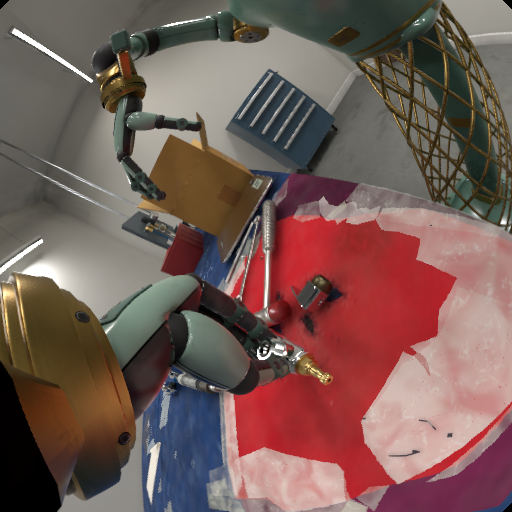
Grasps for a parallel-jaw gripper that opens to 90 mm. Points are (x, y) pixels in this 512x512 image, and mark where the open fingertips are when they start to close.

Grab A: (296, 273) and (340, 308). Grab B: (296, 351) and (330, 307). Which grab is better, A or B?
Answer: A

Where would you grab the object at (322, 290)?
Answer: [[300, 309], [331, 266]]

